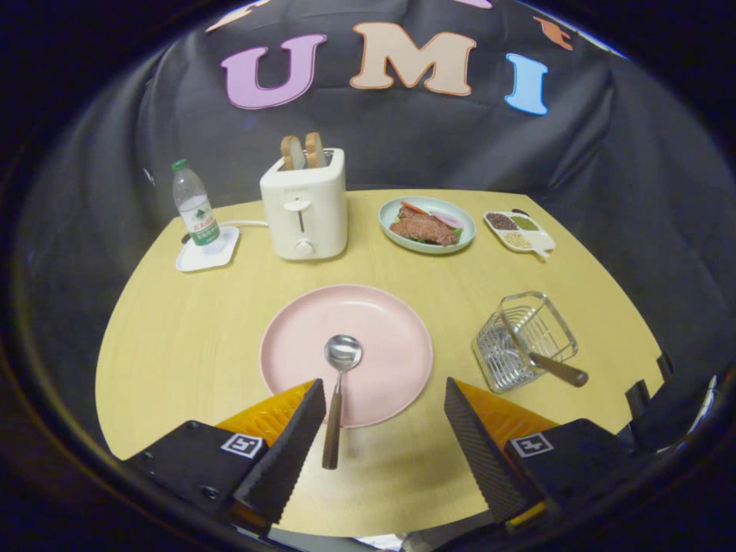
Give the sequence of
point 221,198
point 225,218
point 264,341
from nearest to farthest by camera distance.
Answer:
point 264,341, point 225,218, point 221,198

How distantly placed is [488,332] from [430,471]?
20.2 centimetres

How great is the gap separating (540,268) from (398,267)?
30.3 cm

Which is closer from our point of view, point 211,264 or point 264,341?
point 264,341

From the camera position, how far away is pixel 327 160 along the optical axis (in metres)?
0.421

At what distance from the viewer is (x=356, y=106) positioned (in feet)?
1.828

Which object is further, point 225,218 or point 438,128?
point 438,128

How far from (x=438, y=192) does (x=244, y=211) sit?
21.33 inches

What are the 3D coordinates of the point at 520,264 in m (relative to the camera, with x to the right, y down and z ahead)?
(0.308, -0.029, 0.441)

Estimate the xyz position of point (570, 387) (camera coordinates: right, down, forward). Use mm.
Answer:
(283, 181, 233)

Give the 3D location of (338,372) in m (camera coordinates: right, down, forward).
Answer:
(-0.036, 0.125, 0.266)

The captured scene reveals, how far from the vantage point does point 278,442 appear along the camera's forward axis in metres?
0.071

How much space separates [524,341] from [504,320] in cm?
10.9

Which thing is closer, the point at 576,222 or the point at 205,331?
the point at 205,331

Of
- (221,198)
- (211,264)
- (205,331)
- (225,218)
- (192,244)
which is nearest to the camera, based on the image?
(205,331)

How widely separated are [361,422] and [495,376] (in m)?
0.164

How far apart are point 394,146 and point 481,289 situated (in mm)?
557

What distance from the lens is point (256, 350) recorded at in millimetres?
296

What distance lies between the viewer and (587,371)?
0.807ft

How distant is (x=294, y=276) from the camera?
0.402 metres

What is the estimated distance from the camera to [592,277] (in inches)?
16.12

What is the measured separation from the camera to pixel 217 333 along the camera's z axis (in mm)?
311

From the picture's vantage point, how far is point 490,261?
445 mm
